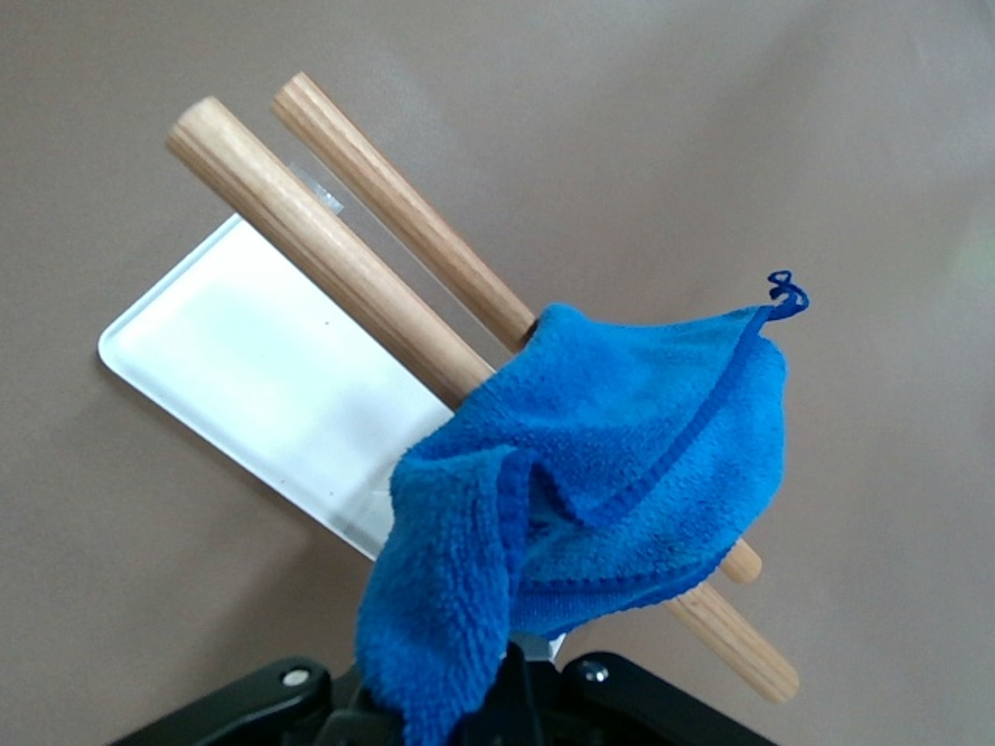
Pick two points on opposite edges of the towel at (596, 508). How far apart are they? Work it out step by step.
Real size ≈ 7.3 cm
Endpoints: (508, 366), (655, 602)
Apparent size = √((655 − 508)² + (602 − 366)²) = 278 px
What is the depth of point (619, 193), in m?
0.378
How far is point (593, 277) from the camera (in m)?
0.355
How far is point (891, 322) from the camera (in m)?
0.533
